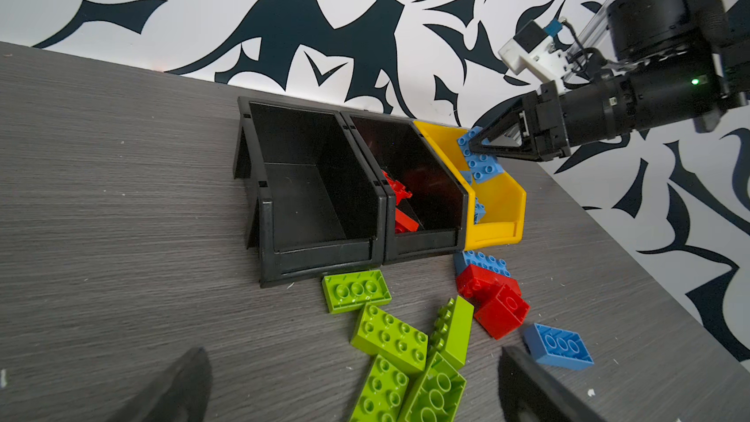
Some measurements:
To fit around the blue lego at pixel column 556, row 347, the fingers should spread 1.6 inches.
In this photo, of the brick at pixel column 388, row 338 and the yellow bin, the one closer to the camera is the brick.
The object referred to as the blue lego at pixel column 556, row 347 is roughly 2.8 inches long.
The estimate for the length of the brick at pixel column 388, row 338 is 2.6 inches.
